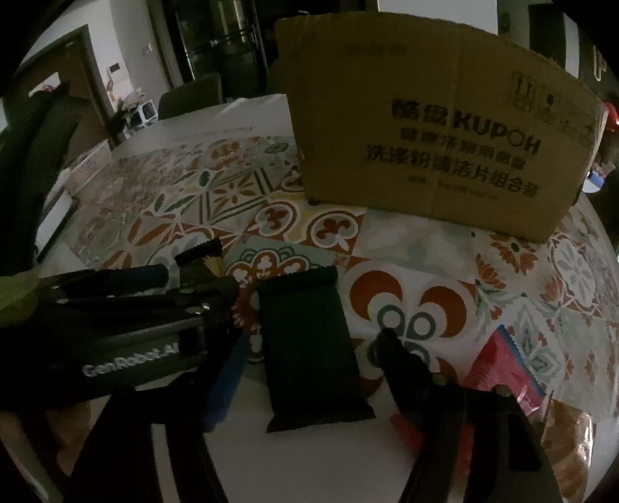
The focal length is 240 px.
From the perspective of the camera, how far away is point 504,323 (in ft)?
0.373

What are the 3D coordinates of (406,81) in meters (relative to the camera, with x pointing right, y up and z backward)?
(0.050, 0.100, -0.093)

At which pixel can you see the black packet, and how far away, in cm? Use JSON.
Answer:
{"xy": [202, 259], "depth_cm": 16.0}

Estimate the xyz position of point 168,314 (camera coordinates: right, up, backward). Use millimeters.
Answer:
(-51, -17, -72)

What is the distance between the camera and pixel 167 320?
68 millimetres

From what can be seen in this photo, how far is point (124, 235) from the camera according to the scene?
0.222m

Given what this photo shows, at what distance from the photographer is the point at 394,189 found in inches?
6.28

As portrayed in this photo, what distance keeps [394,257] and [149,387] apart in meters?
0.191

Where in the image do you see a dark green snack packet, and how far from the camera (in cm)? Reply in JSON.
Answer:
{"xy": [309, 348], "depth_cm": 11.9}

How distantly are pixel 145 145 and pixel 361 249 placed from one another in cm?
67.4

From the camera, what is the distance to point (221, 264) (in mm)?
166

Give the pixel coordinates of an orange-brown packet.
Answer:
(568, 437)

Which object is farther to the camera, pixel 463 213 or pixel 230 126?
pixel 230 126

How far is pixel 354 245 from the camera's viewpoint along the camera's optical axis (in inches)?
6.51

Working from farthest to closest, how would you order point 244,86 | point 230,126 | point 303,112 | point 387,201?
point 244,86 → point 230,126 → point 387,201 → point 303,112

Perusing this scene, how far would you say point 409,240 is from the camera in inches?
6.40

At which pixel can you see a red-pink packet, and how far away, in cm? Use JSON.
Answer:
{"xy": [503, 367], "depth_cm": 8.2}

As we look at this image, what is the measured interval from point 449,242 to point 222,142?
35.5 cm

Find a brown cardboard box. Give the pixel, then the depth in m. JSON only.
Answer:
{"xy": [436, 128], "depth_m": 0.110}

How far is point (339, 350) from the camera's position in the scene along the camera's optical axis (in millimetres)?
116

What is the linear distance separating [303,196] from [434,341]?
0.511 ft

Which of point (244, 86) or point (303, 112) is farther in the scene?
point (244, 86)
